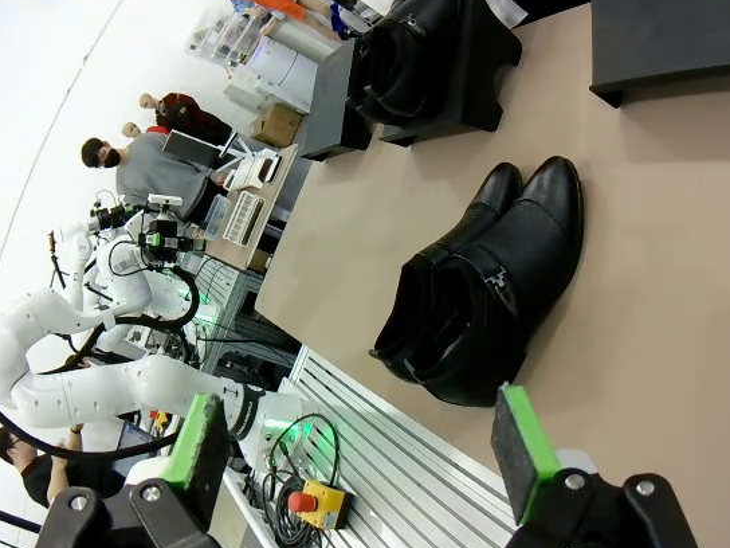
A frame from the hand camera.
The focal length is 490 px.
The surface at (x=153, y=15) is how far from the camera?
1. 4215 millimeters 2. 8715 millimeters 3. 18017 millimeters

1.

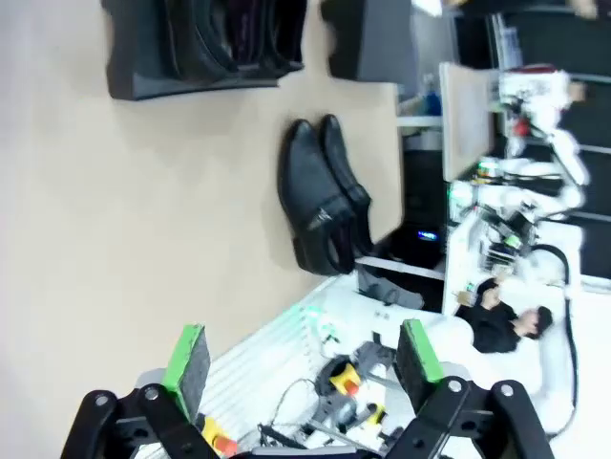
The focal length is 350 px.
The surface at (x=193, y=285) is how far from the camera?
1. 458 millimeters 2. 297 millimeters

1.

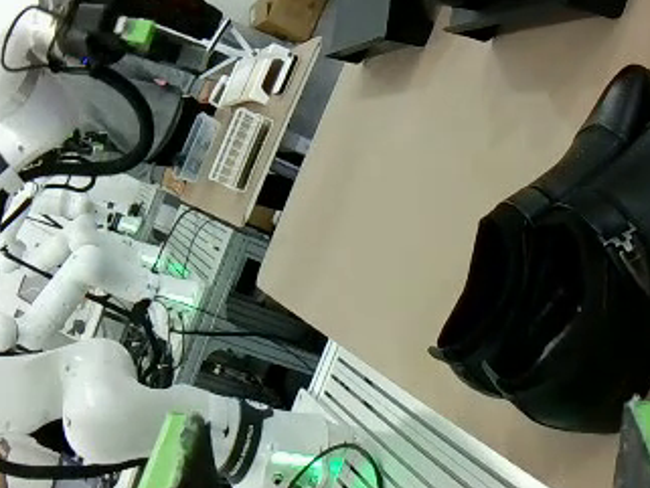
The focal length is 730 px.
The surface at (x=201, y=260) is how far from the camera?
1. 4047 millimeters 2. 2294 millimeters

2.

